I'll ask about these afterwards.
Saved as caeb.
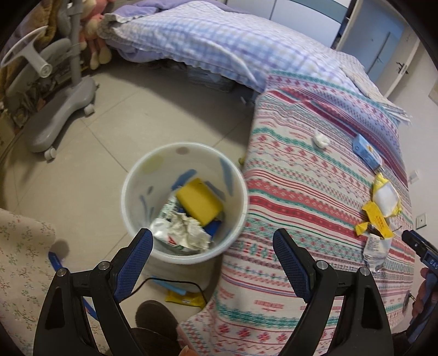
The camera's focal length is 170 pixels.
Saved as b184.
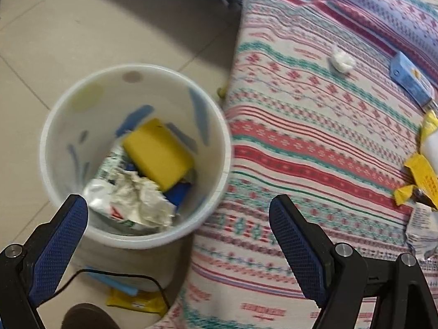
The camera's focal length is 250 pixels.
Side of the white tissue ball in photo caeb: right.
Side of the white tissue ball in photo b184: right.
